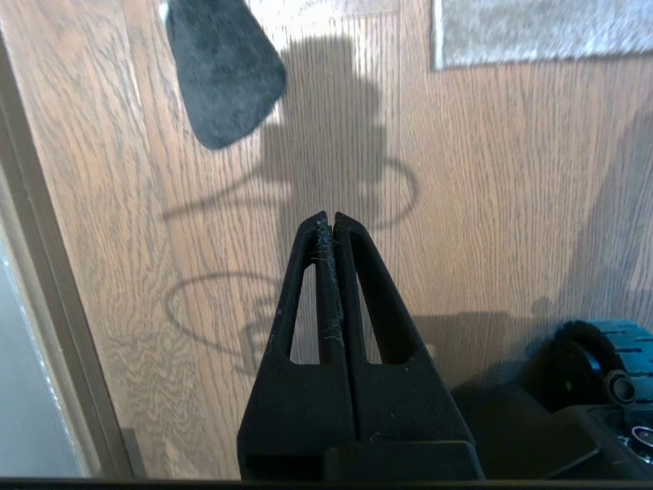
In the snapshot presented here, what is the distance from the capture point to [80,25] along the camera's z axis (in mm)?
391

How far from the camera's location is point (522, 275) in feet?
1.718

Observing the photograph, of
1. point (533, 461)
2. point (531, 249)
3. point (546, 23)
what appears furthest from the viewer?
point (531, 249)

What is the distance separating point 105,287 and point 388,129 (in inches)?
13.97

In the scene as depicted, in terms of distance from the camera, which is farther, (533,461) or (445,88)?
(445,88)

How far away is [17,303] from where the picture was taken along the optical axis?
408 mm

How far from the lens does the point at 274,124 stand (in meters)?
0.441

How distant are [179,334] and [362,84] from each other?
346 millimetres

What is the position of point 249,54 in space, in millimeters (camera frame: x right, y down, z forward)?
(-67, -162, 378)

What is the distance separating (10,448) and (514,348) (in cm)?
55.4

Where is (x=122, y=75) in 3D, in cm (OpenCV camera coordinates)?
(-19.5, -16.1, 41.0)

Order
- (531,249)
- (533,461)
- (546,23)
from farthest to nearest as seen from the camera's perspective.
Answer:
(531,249) → (546,23) → (533,461)

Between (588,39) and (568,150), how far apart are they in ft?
0.343

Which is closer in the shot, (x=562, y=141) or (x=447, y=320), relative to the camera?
(x=562, y=141)

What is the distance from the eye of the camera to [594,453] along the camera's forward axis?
334 mm

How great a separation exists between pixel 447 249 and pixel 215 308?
0.271 m

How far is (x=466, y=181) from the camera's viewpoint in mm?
478

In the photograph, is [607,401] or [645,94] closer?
[607,401]

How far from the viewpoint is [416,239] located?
0.498 m

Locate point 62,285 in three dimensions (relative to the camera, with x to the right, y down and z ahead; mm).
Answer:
(-286, 44, 460)

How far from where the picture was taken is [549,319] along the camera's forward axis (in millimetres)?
547

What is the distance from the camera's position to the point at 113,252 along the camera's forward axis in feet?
1.555

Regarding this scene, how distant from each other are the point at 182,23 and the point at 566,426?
432 millimetres
